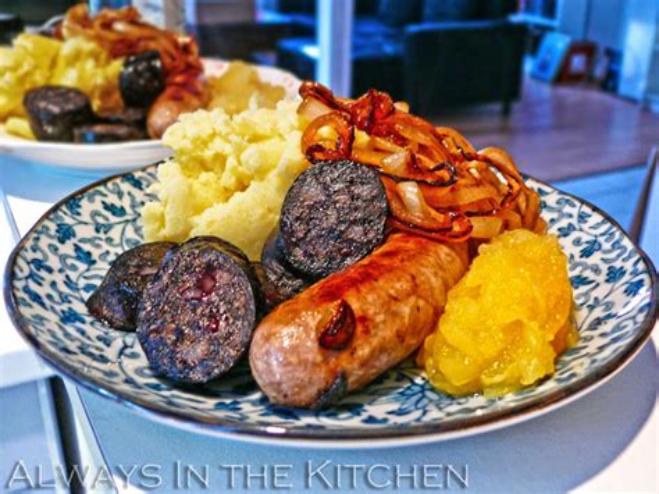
From the camera's viewpoint, the farther of the grilled sausage at pixel x=355, y=323 and the spot at x=18, y=425 is the spot at x=18, y=425.
In this image, the depth of the dark purple sausage slice at pixel x=199, y=311 is roughly 17 in.
Relative to the camera, the charred onion piece at pixel x=338, y=327 sits at a depth of 16 in.
The distance from the camera to the spot at x=344, y=287 is 16 in.
The spot at x=522, y=322 has a depth from the camera of 16 in.
The distance between the lens and the spot at x=579, y=259 is 20 in.
